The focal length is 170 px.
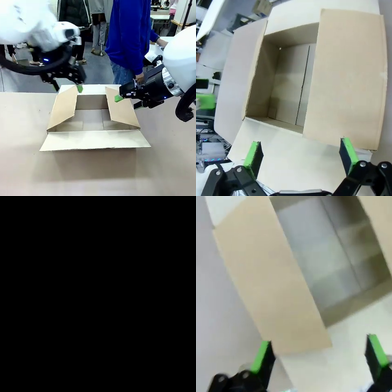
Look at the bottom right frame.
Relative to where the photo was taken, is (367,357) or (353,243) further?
(353,243)

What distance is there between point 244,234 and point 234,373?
379 millimetres

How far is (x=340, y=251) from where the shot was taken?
374 mm

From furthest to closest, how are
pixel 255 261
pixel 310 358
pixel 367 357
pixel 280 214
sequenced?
pixel 280 214 → pixel 310 358 → pixel 255 261 → pixel 367 357

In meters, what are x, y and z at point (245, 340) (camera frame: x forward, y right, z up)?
(0.406, -0.122, -0.119)

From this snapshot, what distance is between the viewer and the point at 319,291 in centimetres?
38.7

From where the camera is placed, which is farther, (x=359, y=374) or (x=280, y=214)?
(x=280, y=214)

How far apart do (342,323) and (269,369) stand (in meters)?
0.204

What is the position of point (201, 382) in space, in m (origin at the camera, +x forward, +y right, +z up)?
(0.433, -0.300, -0.283)

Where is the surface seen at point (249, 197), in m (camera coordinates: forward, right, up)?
(0.207, -0.065, 0.136)

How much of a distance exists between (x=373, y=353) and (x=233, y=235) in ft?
0.796

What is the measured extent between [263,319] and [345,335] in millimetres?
150

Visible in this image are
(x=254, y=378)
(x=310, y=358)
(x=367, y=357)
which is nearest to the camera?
(x=254, y=378)

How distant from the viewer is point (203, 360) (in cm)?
41.7

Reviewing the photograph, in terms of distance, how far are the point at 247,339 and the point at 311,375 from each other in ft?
0.622

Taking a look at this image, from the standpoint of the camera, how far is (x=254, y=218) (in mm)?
215

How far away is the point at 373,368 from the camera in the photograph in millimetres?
105

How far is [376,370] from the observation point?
0.096 metres

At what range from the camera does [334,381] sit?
0.940ft

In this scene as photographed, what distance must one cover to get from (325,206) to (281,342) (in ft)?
1.020

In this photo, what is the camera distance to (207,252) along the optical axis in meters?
0.364

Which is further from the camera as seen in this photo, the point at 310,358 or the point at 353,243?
the point at 353,243

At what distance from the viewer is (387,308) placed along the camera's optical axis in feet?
0.951
